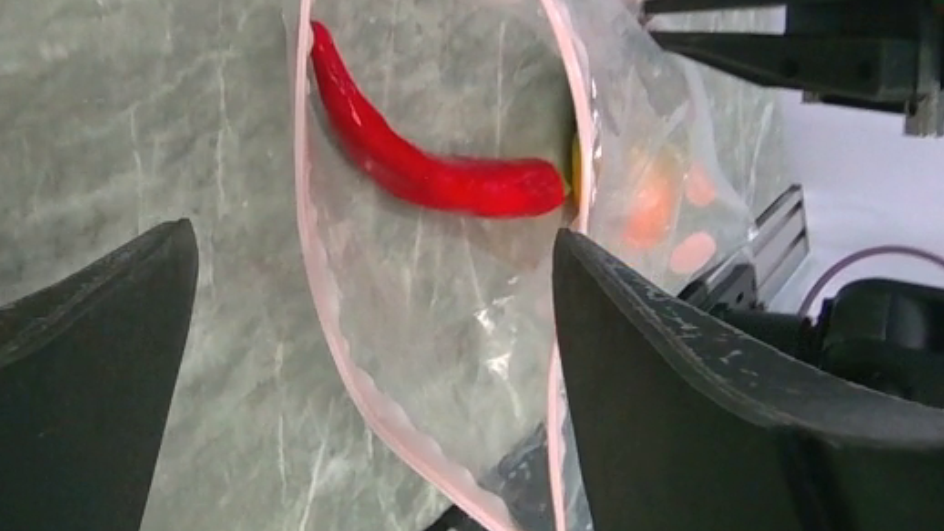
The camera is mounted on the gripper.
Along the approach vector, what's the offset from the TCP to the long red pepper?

~11.0 centimeters.

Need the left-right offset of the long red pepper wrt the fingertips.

Right: 3.7 centimeters.

